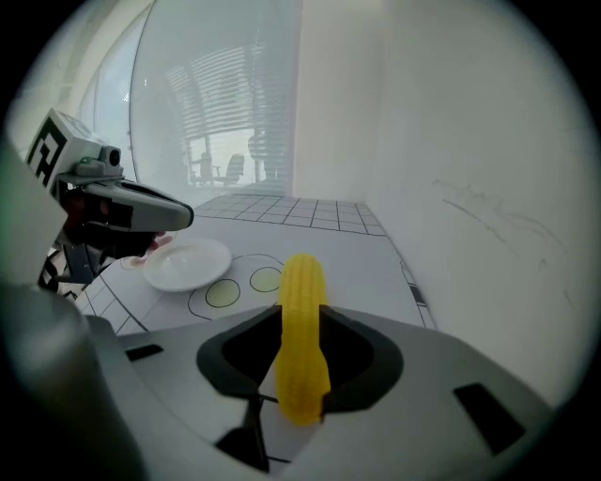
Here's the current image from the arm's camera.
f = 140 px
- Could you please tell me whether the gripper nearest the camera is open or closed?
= Closed around an object
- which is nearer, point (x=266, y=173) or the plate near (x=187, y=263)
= plate near (x=187, y=263)
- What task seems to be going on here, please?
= Picking up and moving toy food
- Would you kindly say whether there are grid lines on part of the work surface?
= Yes, there are
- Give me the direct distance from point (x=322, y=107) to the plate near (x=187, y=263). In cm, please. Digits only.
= 54.6
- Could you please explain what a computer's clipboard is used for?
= It temporarily holds copied or cut content so that it can be pasted elsewhere.
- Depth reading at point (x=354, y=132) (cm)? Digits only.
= 37.3
